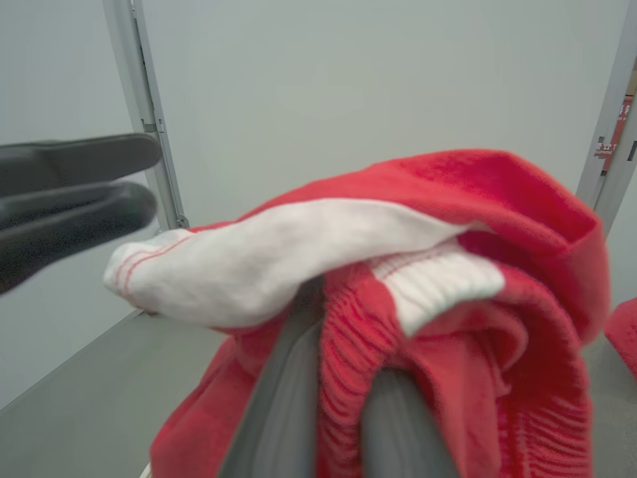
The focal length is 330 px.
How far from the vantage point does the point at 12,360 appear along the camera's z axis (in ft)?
1.889

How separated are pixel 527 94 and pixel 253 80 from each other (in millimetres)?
551

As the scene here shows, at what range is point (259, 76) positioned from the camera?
71.6 centimetres

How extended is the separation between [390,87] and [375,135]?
0.096 meters

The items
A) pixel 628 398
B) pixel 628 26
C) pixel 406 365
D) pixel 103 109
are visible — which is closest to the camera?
pixel 406 365

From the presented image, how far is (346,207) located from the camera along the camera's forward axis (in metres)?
0.080

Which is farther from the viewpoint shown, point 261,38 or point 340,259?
point 261,38

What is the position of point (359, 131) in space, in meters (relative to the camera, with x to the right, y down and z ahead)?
(0.089, -0.228, 0.691)

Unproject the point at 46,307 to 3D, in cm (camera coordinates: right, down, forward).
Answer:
(-52.0, 13.2, 62.0)

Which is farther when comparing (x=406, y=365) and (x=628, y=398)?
(x=628, y=398)

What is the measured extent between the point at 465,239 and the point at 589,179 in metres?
0.687

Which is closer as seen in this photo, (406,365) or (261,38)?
(406,365)

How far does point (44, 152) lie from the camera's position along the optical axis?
0.102 metres

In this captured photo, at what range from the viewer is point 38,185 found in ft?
0.349

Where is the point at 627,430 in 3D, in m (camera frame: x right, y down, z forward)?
(0.278, 0.173, 0.273)

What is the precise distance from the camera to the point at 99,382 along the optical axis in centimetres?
73.0

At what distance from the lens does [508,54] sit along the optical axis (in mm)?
548

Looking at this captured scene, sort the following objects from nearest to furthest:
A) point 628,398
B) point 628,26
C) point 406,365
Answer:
point 406,365
point 628,398
point 628,26

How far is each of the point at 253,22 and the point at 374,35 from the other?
0.259m

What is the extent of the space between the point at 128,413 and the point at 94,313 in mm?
224

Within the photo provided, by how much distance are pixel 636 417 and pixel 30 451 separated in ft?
3.004

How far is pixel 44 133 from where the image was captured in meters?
0.572

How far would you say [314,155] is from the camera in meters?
0.748
